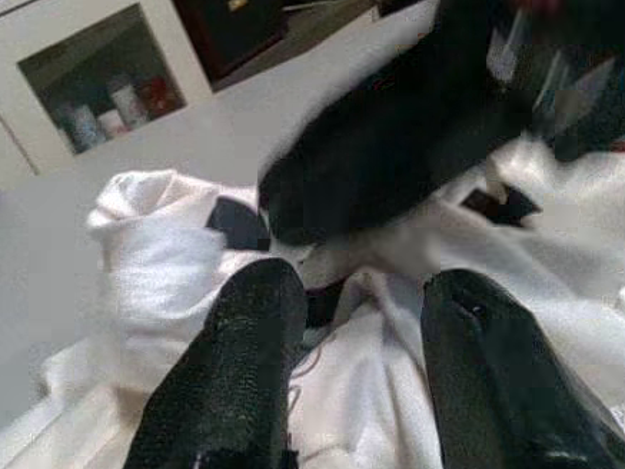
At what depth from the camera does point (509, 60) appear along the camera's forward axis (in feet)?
0.43

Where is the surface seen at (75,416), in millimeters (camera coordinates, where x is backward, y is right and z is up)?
(-199, -83, -64)

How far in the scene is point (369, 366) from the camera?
0.662ft

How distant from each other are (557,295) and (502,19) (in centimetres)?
11.0

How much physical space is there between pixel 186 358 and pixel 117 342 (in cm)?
11.0

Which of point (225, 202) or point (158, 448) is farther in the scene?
point (225, 202)

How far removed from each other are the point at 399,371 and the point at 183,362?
138 millimetres

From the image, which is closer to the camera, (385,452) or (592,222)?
(385,452)

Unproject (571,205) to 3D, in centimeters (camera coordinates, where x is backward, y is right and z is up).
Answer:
(-27.4, 12.2, 1.4)

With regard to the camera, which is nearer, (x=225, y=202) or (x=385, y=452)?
(x=385, y=452)

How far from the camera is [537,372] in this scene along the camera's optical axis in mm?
67

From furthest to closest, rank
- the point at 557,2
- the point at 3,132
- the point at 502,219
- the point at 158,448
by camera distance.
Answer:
1. the point at 3,132
2. the point at 502,219
3. the point at 557,2
4. the point at 158,448

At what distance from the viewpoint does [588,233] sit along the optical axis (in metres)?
0.25

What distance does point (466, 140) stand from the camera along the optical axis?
15.1 cm

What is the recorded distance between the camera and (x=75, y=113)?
108.7cm

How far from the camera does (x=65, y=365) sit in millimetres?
242

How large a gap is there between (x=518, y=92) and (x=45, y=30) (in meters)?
1.01

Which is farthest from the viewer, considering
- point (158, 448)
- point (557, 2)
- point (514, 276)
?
point (514, 276)

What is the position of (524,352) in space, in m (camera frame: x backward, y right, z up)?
(-0.070, 0.026, -0.014)

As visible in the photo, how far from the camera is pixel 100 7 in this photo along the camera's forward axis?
100.5 cm

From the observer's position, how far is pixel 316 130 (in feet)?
0.58

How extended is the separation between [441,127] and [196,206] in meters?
0.10

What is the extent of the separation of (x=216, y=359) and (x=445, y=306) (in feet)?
0.12
